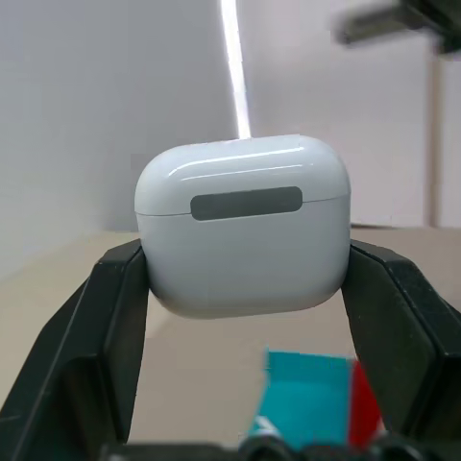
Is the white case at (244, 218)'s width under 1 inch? No.
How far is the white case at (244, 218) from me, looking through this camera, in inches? About 3.3 inches.
